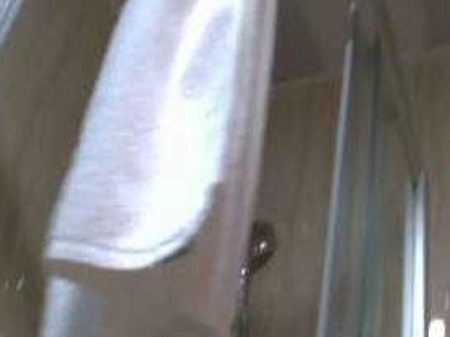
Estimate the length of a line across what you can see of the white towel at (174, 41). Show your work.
True span: about 16.1 cm
Edges: (118, 23), (263, 71)
Span in pixels = sqrt((263 - 118)^2 + (71 - 23)^2) = 153 px
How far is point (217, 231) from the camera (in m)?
0.47
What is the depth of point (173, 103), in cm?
51.6
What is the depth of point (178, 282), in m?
0.44
